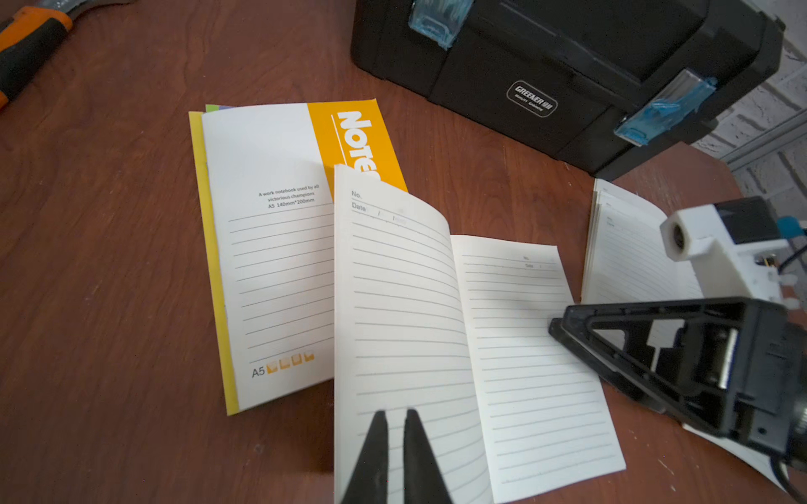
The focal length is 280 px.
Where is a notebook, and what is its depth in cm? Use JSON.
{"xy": [267, 151], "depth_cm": 23.8}
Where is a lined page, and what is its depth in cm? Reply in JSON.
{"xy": [402, 343], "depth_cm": 16.9}
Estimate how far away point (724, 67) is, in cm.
26.4
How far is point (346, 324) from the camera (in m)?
0.158
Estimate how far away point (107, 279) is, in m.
0.177
